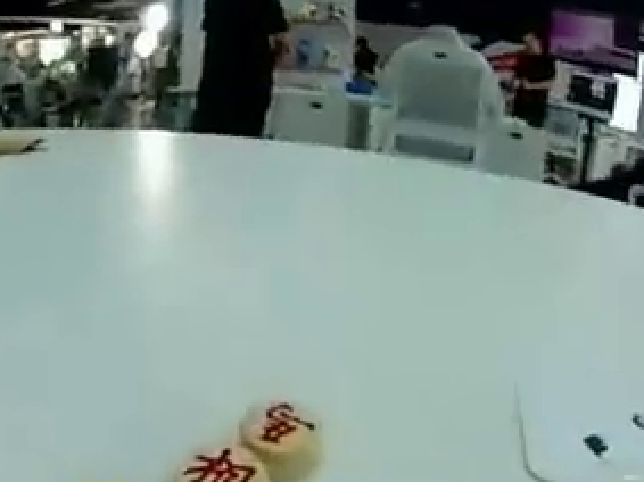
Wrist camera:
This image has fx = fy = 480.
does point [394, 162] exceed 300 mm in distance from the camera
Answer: yes
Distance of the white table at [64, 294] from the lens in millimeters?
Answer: about 223 mm
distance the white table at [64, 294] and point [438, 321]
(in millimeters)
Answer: about 194 mm
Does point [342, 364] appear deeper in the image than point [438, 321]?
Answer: no
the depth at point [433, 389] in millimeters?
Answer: about 186 mm
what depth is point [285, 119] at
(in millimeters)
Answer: about 2896 mm
